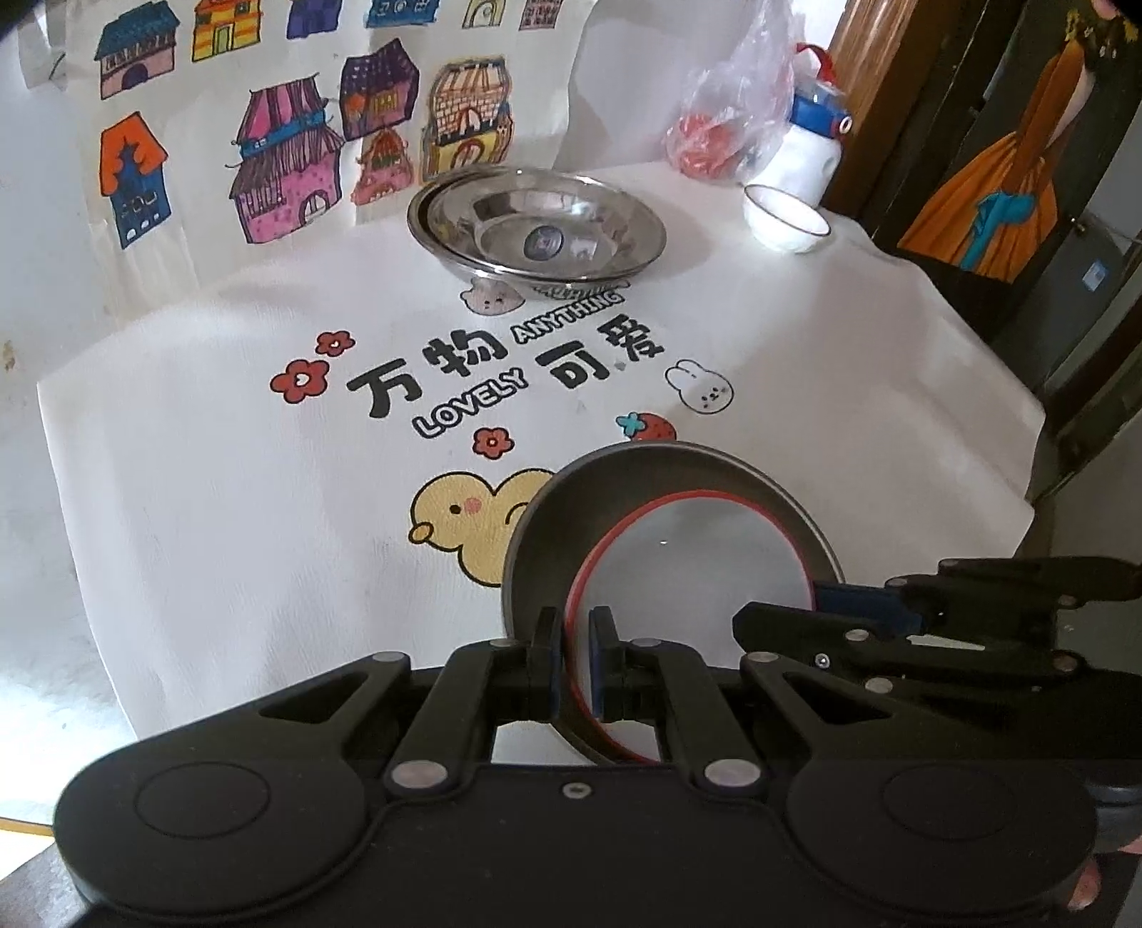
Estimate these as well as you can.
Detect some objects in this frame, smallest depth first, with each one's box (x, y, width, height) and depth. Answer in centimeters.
colorful house drawing poster: [340, 39, 80, 101], 25.4 cm
colorful house drawing poster: [230, 76, 114, 168], 26.0 cm
colorful house drawing poster: [350, 128, 65, 78], 30.8 cm
colorful house drawing poster: [421, 56, 93, 126], 32.3 cm
stainless steel bowl: [408, 166, 258, 132], 34.3 cm
white bowl: [743, 184, 89, 69], 38.7 cm
clear plastic bag: [665, 0, 131, 181], 40.2 cm

